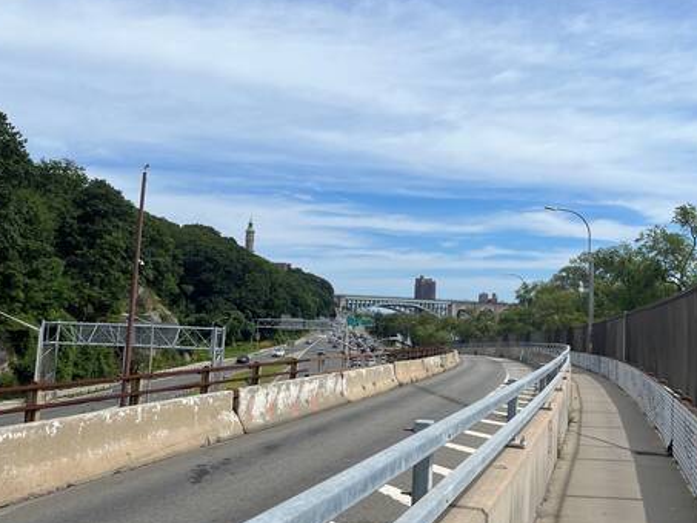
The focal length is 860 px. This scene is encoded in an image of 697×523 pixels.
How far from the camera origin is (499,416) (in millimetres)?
19445

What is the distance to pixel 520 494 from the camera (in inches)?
271

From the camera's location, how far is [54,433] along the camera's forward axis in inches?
407

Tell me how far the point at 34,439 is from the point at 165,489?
160 centimetres

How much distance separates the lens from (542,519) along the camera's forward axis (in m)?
8.46

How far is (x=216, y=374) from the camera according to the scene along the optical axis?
5511cm

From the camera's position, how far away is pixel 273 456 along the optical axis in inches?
518

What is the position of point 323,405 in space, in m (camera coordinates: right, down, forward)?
(-0.59, 3.50, 20.91)

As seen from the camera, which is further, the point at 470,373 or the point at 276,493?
the point at 470,373

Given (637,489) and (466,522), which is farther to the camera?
(637,489)

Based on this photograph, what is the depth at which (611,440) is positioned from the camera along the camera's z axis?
14.9 metres

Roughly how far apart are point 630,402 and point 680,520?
593 inches

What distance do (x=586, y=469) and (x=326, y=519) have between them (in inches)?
377

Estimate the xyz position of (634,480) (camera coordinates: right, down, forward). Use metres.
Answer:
(3.69, 2.83, 10.90)

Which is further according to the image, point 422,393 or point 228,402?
point 422,393

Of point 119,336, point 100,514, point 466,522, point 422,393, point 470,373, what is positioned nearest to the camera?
point 466,522

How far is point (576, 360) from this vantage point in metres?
49.3

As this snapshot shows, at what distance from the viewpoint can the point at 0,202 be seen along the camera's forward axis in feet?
223

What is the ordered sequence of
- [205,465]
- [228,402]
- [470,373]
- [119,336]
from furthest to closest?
[119,336] → [470,373] → [228,402] → [205,465]

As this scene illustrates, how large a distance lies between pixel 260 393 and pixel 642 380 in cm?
948

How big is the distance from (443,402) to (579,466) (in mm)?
12289

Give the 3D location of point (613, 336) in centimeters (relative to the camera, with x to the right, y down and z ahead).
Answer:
(1078, 304, 3439)

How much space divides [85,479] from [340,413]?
1002 cm
